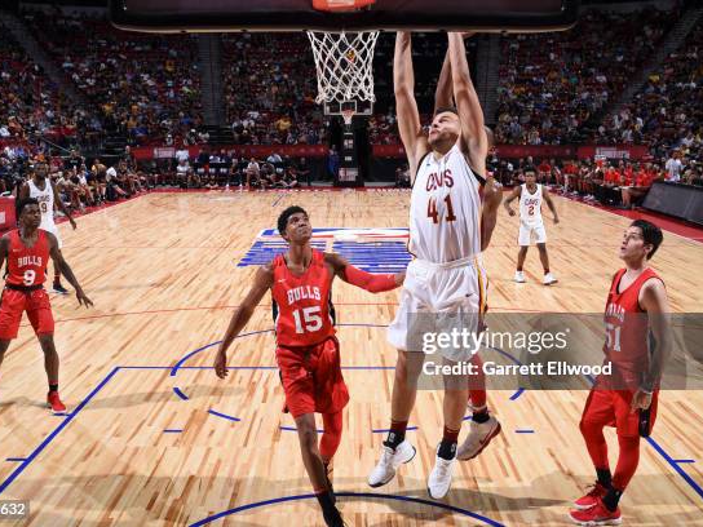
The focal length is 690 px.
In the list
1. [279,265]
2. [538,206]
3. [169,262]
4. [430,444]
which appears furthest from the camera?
[169,262]

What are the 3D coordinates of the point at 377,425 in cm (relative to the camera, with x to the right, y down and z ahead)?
(19, 120, 512)

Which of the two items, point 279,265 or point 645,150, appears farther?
point 645,150

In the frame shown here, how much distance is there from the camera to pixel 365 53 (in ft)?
29.9

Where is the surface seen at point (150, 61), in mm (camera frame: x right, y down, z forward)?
(-8555, -8609, 29362)

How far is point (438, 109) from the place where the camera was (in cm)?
390

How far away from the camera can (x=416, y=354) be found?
3.88 metres

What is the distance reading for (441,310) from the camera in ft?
12.4

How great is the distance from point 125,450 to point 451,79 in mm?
3215

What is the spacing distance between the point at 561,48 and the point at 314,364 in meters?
29.2

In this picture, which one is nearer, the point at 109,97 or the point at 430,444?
the point at 430,444

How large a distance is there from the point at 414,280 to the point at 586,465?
70.8 inches

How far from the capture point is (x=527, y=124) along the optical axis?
2669 centimetres

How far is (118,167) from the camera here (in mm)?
22398

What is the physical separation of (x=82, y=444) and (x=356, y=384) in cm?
227

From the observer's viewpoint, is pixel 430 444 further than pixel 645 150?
No

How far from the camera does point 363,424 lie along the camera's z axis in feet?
16.9

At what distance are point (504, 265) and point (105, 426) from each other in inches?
296

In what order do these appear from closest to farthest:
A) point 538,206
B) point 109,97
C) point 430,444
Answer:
point 430,444
point 538,206
point 109,97

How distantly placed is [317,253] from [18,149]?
63.0ft

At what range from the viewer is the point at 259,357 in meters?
6.70

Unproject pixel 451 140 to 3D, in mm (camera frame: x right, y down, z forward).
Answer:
(544, -672, 3791)

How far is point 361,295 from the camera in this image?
30.6 feet
